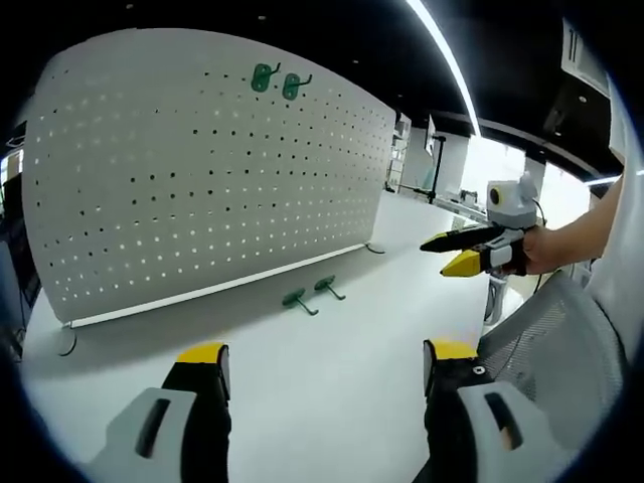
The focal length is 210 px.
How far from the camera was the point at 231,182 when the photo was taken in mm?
256

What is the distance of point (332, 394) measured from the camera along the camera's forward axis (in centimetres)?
18.1

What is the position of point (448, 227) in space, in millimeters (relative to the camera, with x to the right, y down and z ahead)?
(673, -99, 1020)

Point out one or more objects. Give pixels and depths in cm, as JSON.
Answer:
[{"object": "white pegboard", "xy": [200, 191], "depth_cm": 22.9}, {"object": "white tabletop", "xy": [332, 403], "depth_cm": 17.2}]

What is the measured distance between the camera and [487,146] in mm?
3669

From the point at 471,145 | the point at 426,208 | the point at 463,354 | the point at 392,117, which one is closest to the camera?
the point at 463,354

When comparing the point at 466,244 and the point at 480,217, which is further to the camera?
the point at 480,217

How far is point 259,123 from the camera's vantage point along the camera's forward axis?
24.4 cm

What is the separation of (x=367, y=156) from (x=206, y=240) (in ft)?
1.201

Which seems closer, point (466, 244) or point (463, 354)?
point (463, 354)

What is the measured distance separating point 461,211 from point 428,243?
3440 mm

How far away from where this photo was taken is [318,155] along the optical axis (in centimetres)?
34.1

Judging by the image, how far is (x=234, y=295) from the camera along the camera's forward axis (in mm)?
303

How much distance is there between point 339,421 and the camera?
0.501 feet

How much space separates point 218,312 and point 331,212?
28.0 centimetres

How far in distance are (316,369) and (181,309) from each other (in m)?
0.203

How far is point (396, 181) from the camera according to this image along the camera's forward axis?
4.314 metres

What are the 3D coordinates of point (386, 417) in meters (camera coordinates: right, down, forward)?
(0.063, 0.174, 0.158)
